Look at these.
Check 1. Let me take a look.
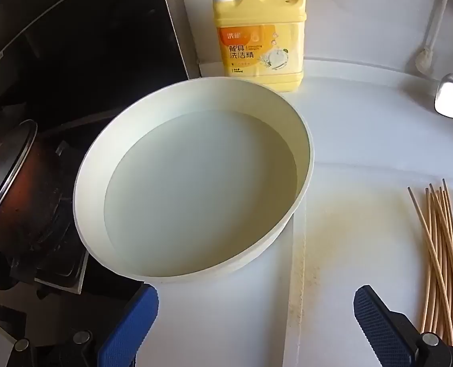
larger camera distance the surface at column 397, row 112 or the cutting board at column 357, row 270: surface at column 397, row 112
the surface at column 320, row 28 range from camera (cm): 36.6
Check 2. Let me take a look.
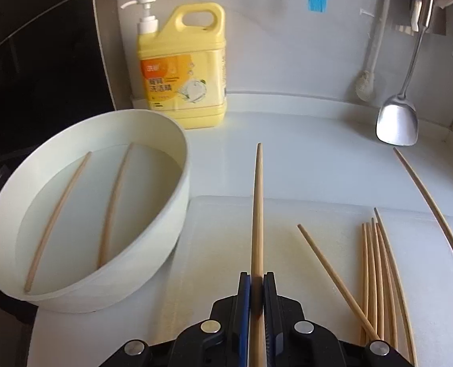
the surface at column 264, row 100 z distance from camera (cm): 45.1
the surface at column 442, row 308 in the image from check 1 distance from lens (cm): 15.8
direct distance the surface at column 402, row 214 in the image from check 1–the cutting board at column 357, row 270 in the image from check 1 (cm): 9.7
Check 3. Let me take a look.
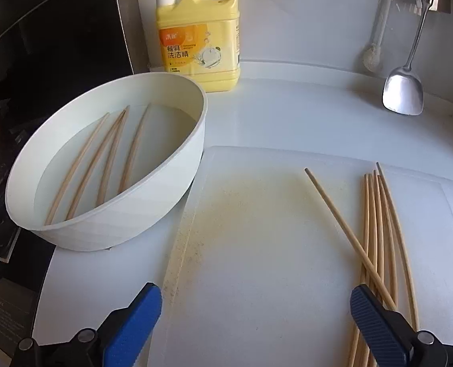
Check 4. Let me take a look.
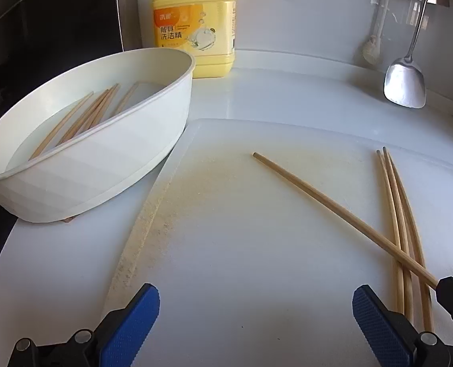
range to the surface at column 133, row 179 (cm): 19.7
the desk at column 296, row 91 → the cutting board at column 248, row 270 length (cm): 31.1
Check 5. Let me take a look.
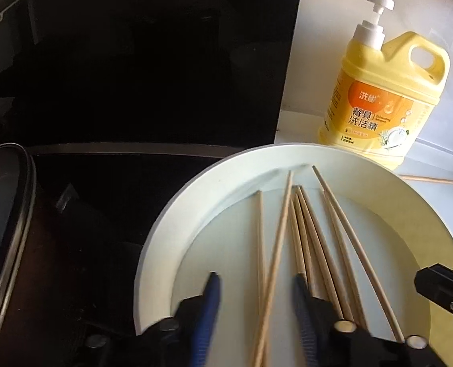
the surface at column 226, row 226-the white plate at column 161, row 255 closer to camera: white plate at column 161, row 255
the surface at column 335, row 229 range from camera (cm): 22.7
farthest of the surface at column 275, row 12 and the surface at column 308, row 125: surface at column 308, row 125
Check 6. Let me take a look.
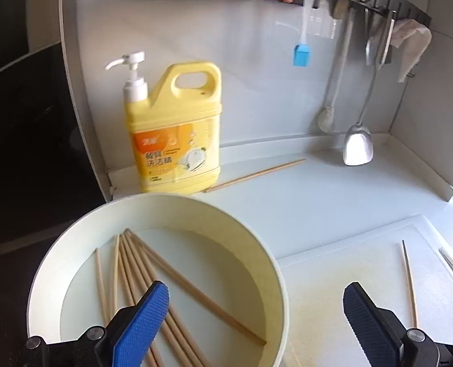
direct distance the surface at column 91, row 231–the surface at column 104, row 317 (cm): 11.4
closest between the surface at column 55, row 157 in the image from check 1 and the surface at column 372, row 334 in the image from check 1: surface at column 372, row 334 in the image from check 1
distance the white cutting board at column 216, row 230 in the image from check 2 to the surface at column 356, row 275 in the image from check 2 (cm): 15.1
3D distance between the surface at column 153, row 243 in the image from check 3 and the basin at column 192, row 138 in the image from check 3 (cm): 11.1
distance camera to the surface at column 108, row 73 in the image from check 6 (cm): 32.6
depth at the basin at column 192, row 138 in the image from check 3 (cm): 22.3
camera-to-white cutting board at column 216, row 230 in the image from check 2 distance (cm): 25.2
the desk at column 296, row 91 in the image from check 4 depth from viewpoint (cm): 35.8
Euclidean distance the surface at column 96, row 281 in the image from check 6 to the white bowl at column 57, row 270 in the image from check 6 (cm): 5.7
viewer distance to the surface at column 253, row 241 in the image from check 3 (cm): 22.0
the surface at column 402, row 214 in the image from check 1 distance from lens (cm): 23.9
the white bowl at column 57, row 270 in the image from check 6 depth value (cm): 24.1
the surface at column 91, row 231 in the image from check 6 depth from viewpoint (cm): 28.8
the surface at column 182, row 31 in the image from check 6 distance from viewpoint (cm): 32.6
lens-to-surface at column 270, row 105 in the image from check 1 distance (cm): 31.0
